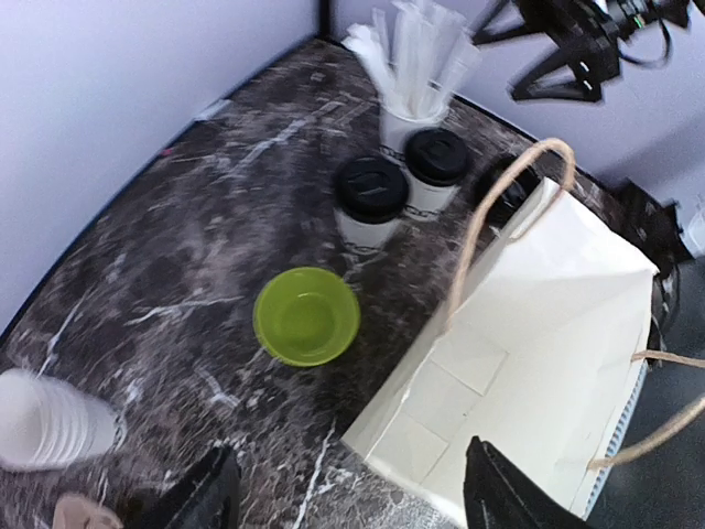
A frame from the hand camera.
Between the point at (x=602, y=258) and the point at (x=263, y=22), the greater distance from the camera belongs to the point at (x=263, y=22).
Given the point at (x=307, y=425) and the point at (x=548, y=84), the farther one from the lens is the point at (x=307, y=425).
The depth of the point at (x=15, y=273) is 43 cm.
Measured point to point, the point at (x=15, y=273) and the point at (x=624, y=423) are 92 cm apart.
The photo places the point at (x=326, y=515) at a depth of 36 cm.
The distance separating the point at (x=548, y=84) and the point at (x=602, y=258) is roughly 14 cm.
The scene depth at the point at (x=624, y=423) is 40 cm.
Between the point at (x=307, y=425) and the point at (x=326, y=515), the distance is 11 cm.
